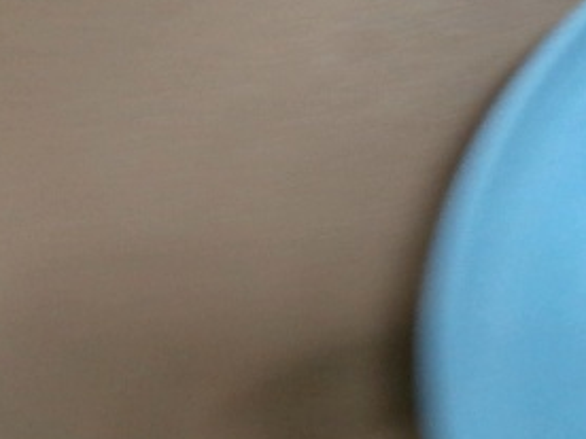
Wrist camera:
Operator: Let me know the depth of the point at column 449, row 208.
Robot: 190 mm
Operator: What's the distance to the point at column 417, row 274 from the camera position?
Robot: 196 mm
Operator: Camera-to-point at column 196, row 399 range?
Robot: 198 mm
